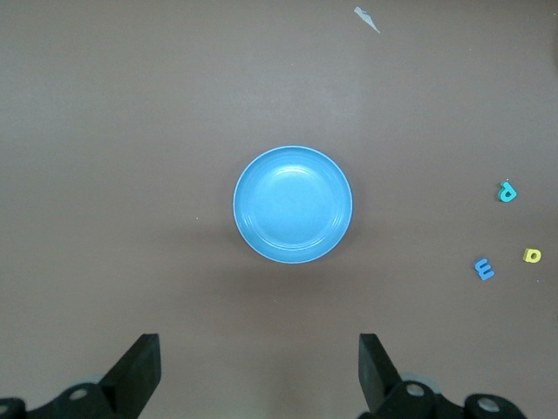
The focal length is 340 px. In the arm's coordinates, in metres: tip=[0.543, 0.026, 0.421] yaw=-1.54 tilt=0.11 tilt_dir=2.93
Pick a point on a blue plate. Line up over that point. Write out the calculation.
Blue plate: at (293, 204)
Spot straight below the gripper: (282, 202)
Offset right in the image ~ 0.019 m
Offset up in the image ~ -0.005 m
Image right, in the arm's axes = (cos(yaw), sin(yaw)) = (cos(-1.54), sin(-1.54)) = (0.031, -1.000)
Image up, in the arm's axes = (-sin(yaw), cos(yaw)) = (1.000, 0.031)
Move = offset right * image right + offset up * image up = 0.019 * (0.031, -1.000) + (-0.005) * (1.000, 0.031) = (-0.004, -0.019) m
Target = tip + move = (0.543, 0.026) + (-0.004, -0.019) = (0.539, 0.007) m
Length of the move = sqrt((-0.004)**2 + (-0.019)**2) = 0.019 m
Lined up to begin with (within 0.02 m)? 0.019 < 0.02, so yes
